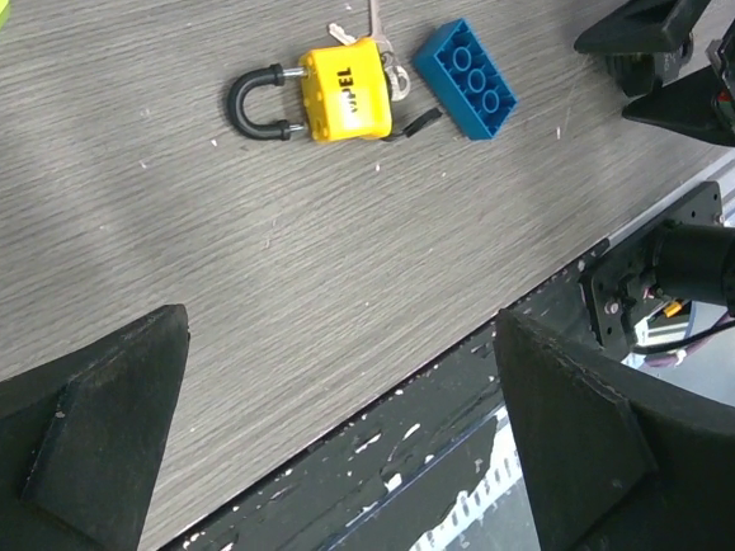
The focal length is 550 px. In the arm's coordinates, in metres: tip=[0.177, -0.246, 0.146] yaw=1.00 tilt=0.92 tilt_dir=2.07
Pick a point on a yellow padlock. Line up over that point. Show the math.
Yellow padlock: at (345, 92)
Where the gripper would land: (192, 264)
Error right in the image ≈ 0.067 m
Error up in the image ≈ 0.082 m
Image right, in the arm's axes = (cos(yaw), sin(yaw)) = (cos(1.00), sin(1.00)) = (0.540, 0.841)
Image up, in the arm's axes = (-sin(yaw), cos(yaw)) = (-0.841, 0.540)
Move = error right × image right + error up × image up = 0.067 × (0.540, 0.841) + 0.082 × (-0.841, 0.540) = (-0.033, 0.101) m
New position = tip + move = (0.177, -0.246) + (-0.033, 0.101) = (0.144, -0.145) m
Length of the move = √((-0.033)² + 0.101²) = 0.106 m
Lined up already (within 0.02 m)? 0.106 ≥ 0.02, so no
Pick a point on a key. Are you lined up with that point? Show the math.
Key: at (399, 81)
Where the gripper would land: (192, 264)
Error right in the image ≈ 0.110 m
Error up in the image ≈ 0.094 m
Image right, in the arm's axes = (cos(yaw), sin(yaw)) = (cos(1.00), sin(1.00)) = (0.540, 0.841)
Image up, in the arm's axes = (-sin(yaw), cos(yaw)) = (-0.841, 0.540)
Move = error right × image right + error up × image up = 0.110 × (0.540, 0.841) + 0.094 × (-0.841, 0.540) = (-0.020, 0.143) m
New position = tip + move = (0.177, -0.246) + (-0.020, 0.143) = (0.157, -0.103) m
Length of the move = √((-0.020)² + 0.143²) = 0.144 m
Lined up (within 0.02 m)? 0.144 ≥ 0.02, so no
